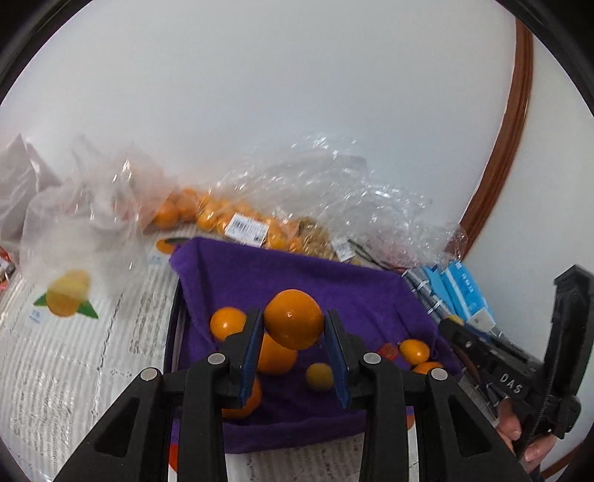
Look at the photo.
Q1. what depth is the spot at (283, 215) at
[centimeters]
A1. Approximately 35.9 centimeters.

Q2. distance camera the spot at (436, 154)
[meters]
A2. 0.430 meters or so.

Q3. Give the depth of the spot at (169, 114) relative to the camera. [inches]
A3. It's 11.1 inches away.

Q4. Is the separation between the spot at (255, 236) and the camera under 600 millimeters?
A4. yep

